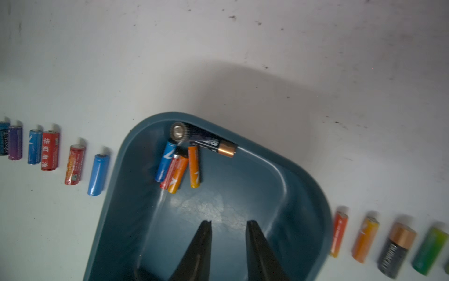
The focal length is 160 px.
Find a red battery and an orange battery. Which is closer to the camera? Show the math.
Red battery: at (50, 136), depth ≈ 19.5 cm
Orange battery: at (370, 225), depth ≈ 15.3 cm
Compare the depths: 15.3 < 19.5
Answer: orange battery
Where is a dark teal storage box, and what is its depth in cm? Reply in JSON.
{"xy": [255, 185], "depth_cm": 17.2}
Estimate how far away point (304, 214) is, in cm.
13.0
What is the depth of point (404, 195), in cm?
15.4
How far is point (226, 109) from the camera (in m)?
0.17
